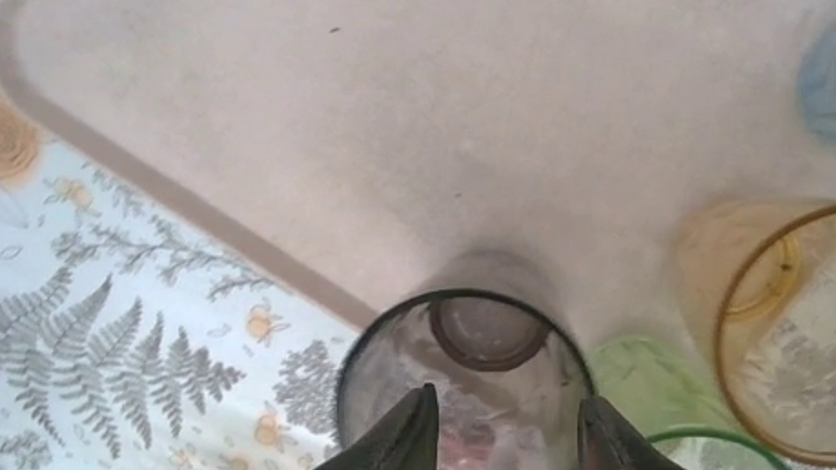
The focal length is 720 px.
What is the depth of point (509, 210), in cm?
34.4
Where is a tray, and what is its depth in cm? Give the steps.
Location: (387, 84)
Edge pixels: (33, 114), (798, 114)
Size in pixels = 798 - 33 = 765 px
True size ~ 36.0 cm
Depth = focal length * true size / size in pixels = 720 * 36.0 / 765 = 33.9 cm
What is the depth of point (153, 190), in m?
0.346
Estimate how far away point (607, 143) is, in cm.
33.5
